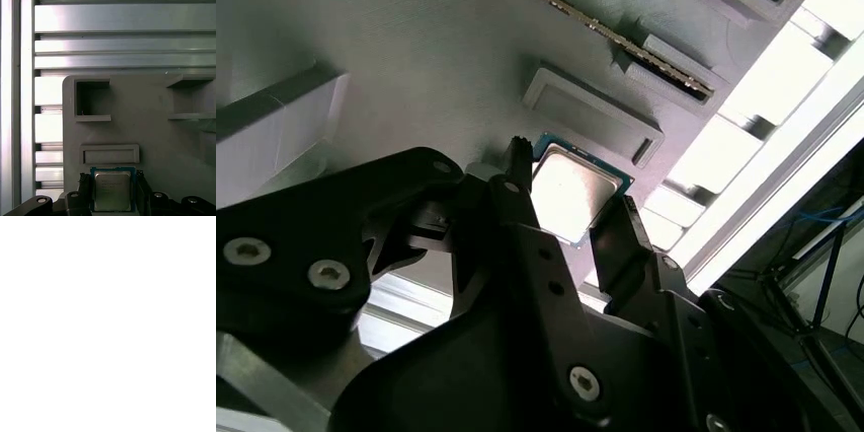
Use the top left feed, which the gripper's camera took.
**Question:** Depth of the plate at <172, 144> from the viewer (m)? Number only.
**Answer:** 0.192

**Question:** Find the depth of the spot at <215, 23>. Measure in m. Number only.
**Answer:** 0.207

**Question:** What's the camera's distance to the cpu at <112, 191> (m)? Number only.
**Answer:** 0.146

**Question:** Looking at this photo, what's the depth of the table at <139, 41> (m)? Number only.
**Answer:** 0.203

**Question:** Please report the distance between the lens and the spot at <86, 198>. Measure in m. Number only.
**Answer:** 0.112

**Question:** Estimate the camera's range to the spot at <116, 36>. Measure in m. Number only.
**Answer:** 0.204

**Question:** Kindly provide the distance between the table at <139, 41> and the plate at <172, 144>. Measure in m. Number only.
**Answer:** 0.115

